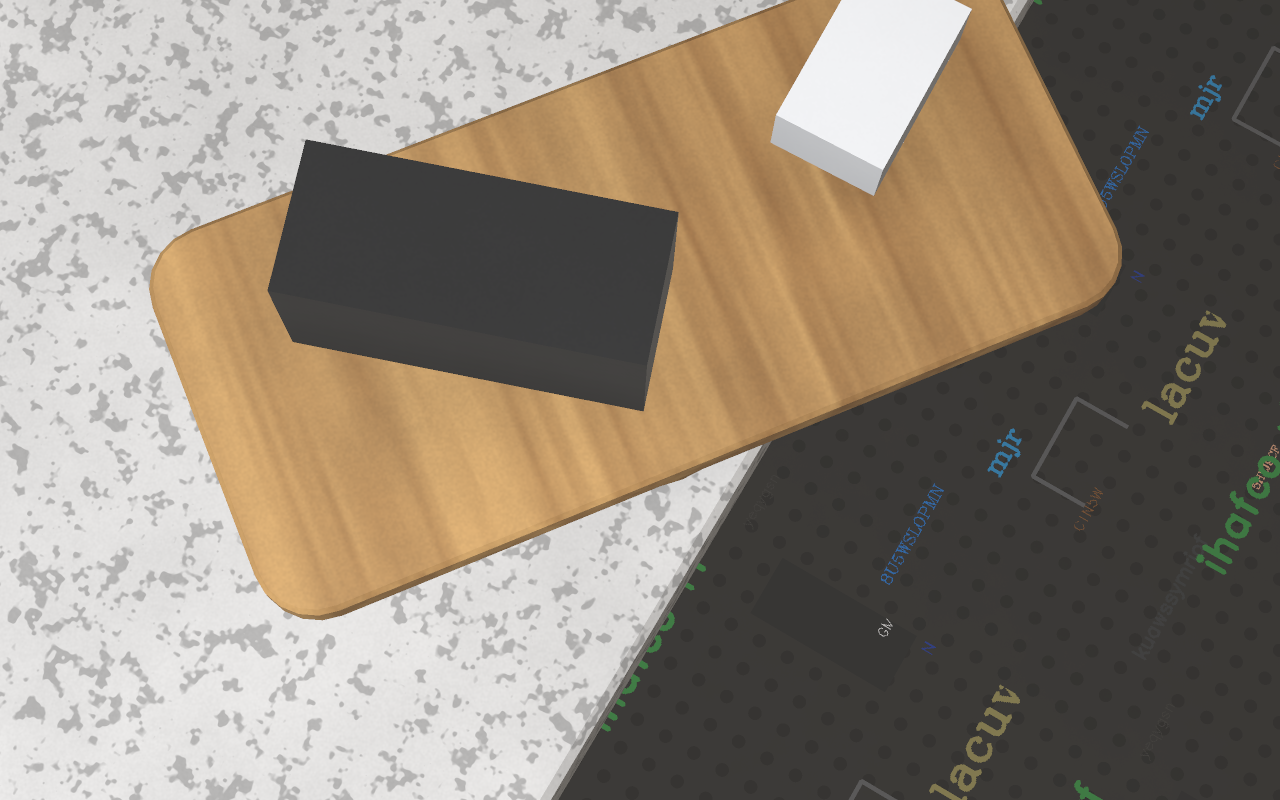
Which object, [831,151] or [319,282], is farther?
[831,151]

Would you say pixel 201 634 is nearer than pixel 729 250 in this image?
No

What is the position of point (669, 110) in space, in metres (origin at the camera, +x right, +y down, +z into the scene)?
(0.006, -0.059, 0.453)

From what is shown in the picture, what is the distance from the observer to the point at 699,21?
0.543 m

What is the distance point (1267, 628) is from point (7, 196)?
945 mm

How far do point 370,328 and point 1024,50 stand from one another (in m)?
0.148

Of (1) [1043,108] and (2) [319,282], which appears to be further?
(1) [1043,108]

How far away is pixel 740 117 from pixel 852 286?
42mm

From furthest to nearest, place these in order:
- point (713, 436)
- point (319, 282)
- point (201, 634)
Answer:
point (201, 634) > point (713, 436) > point (319, 282)

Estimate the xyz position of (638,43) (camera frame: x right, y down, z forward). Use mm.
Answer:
(0, -87, 541)

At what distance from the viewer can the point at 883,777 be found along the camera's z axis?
127.3cm

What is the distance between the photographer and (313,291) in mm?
406

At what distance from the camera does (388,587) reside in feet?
1.405

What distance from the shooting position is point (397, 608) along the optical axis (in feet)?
1.659

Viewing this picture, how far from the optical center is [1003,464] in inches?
51.95

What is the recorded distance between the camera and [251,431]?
0.435 m

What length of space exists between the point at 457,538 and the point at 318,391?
0.133ft

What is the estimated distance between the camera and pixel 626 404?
435 millimetres

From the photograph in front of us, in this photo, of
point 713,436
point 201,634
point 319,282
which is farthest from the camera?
point 201,634

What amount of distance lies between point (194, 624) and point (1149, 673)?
0.887 m

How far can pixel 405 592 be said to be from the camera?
0.507 meters

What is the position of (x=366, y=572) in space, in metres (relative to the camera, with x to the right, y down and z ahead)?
(-0.053, 0.033, 0.428)

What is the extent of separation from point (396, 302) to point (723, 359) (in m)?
0.071
